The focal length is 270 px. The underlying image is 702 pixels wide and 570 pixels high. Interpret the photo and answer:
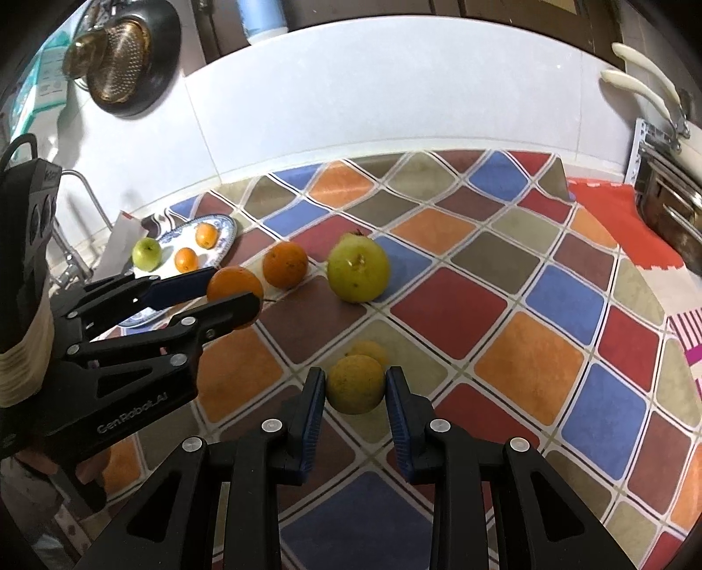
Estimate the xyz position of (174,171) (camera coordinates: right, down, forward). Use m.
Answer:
(-0.313, -0.226, 0.354)

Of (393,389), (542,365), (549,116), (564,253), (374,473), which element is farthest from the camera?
(549,116)

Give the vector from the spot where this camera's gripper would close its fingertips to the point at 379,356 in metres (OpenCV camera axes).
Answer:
(0.013, -0.006, 0.019)

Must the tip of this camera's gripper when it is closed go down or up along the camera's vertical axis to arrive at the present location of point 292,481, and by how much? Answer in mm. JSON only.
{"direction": "down", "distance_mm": 17}

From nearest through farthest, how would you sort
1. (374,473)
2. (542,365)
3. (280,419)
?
(280,419), (374,473), (542,365)

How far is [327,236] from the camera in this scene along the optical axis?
28.0 cm

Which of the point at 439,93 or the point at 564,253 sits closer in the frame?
the point at 564,253

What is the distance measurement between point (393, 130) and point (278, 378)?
0.331 meters

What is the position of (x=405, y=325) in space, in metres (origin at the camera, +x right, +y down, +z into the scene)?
(0.036, 0.017, 0.189)

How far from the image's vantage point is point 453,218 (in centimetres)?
27.0

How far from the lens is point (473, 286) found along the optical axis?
0.665 ft

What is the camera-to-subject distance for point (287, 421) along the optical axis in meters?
0.085

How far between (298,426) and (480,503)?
6.0 cm

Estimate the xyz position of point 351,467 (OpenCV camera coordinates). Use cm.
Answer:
(-0.2, 9.2, 13.0)

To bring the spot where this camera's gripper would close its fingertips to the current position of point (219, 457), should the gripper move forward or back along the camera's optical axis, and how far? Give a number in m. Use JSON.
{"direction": "back", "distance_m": 0.063}

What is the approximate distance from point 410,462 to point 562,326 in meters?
0.171

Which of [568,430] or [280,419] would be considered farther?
[568,430]

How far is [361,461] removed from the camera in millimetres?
131

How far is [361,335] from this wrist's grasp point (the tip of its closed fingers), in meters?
0.062

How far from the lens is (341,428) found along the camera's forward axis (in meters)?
0.146

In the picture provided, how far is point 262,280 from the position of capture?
24.9 cm

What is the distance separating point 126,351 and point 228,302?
0.200 feet

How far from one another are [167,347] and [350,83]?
1.153 ft

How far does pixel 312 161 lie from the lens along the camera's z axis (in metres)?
0.343

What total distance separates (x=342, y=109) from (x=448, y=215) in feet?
0.654

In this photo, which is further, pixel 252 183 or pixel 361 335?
pixel 252 183

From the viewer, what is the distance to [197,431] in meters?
0.151
